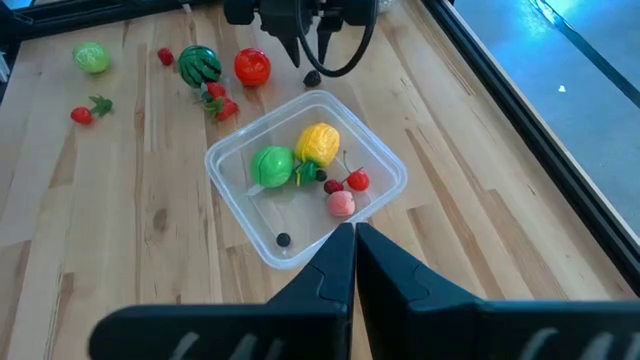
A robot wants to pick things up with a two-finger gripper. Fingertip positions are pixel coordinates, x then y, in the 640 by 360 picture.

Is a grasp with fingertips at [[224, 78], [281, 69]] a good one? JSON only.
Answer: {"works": false, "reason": "blocked"}

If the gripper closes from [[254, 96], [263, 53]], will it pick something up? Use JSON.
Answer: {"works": true}

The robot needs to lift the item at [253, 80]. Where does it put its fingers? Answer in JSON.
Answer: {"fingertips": [[230, 80], [278, 67]]}

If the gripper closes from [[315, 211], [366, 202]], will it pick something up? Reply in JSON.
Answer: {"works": true}

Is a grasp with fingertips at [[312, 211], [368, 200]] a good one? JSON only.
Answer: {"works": true}

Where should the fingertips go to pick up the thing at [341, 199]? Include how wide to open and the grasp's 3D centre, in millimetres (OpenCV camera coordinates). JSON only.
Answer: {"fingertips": [[319, 203], [358, 195]], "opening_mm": 46, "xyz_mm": [17, 21, 391]}

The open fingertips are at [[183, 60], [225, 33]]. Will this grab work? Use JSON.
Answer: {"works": false, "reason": "misses"}

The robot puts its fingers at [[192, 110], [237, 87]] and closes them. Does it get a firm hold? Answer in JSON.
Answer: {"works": true}

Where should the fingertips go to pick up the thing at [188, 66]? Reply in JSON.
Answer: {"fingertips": [[186, 88], [225, 63]]}

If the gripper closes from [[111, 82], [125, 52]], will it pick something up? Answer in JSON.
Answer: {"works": false, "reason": "misses"}

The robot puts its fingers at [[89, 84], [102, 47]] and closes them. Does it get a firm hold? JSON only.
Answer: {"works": true}

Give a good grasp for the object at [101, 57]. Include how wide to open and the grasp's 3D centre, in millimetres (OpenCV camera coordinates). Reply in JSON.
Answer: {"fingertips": [[77, 75], [116, 54]], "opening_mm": 67, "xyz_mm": [-363, -186, 517]}

